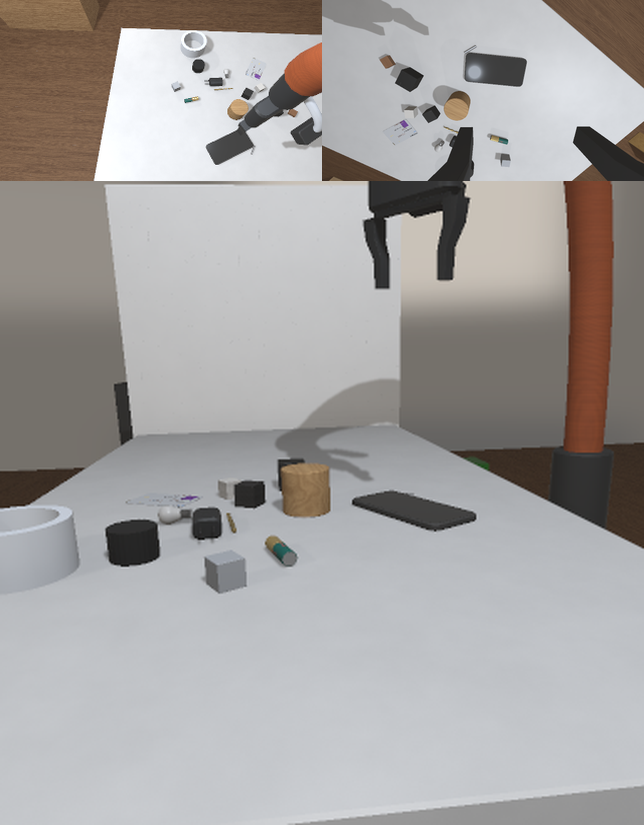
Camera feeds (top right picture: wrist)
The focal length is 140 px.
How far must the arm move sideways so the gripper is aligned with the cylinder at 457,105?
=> Left 0.087 m
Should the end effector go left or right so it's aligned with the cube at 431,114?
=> Left
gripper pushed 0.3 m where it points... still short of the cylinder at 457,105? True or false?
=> False
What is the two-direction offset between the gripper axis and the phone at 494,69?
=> Left 0.002 m, up 0.005 m
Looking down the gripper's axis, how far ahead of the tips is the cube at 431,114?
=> Around 0.217 m
